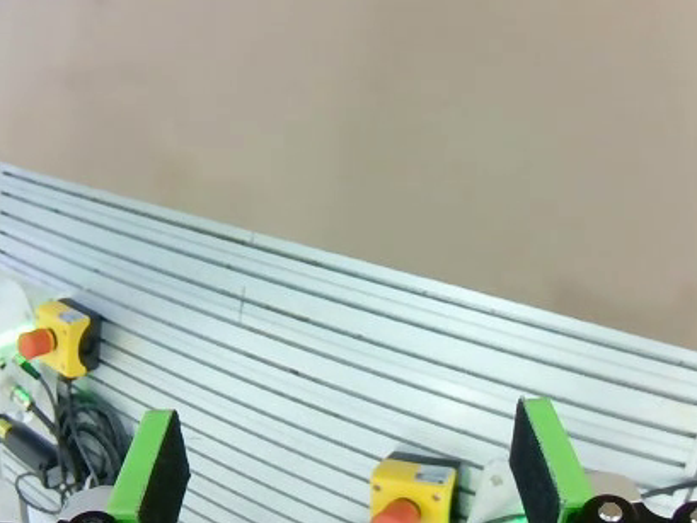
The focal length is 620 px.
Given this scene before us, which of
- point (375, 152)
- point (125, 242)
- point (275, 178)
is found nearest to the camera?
point (375, 152)

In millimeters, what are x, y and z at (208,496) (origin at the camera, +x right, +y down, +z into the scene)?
(-175, 297, 729)

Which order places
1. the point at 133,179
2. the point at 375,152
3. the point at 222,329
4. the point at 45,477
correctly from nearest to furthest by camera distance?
the point at 375,152, the point at 133,179, the point at 222,329, the point at 45,477

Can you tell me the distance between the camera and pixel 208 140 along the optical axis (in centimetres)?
47.9

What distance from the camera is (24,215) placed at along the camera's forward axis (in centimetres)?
81.5

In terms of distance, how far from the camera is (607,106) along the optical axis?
35.0 centimetres

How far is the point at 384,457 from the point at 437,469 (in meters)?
0.072

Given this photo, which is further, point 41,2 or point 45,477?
point 45,477

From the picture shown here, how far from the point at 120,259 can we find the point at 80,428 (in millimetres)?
256

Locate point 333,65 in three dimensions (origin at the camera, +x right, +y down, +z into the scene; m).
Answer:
(-0.011, -0.139, 0.425)

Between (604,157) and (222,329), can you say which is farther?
(222,329)

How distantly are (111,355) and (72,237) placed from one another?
166 mm

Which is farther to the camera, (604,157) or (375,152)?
(375,152)

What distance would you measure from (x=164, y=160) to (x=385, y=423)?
328mm

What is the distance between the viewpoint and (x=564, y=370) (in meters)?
0.518

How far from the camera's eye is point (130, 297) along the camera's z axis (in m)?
0.736

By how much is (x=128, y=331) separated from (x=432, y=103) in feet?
1.702

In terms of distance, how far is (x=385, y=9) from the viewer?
15.80 inches

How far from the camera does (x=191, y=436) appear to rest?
72.6 centimetres

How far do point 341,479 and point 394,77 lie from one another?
42.8 centimetres

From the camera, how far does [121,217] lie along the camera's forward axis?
0.725 metres

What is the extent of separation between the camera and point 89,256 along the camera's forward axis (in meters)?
0.761

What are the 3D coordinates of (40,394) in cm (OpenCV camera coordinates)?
(-43.7, 19.2, 79.2)
